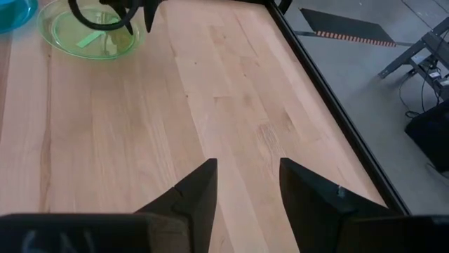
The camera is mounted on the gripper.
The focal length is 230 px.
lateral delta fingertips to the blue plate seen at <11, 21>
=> 33.2 cm to the left to line up with the blue plate seen at <11, 21>.
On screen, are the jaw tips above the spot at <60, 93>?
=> No.
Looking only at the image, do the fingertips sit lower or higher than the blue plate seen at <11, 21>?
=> The fingertips are lower in the image.
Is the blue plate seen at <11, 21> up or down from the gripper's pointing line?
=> To aim directly at the blue plate seen at <11, 21>, the end effector must shift, in its own frame, up.
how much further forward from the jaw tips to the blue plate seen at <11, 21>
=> Looks like 27.8 cm.
